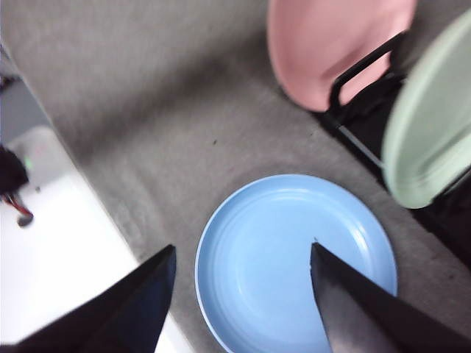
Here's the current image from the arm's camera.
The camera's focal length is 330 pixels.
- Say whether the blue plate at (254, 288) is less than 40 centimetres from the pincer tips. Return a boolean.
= True
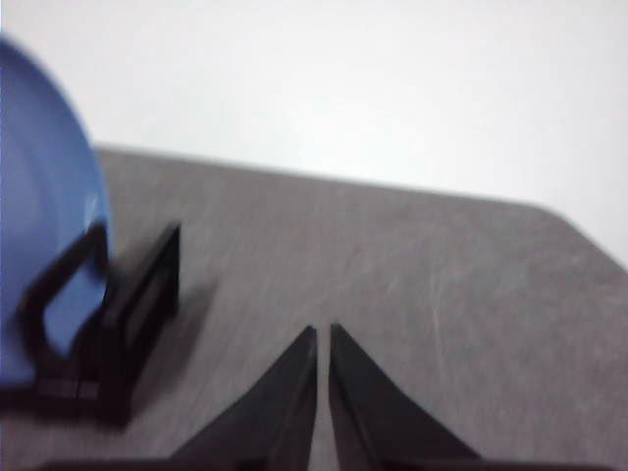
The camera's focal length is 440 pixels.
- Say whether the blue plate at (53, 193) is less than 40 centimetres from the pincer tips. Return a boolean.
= True
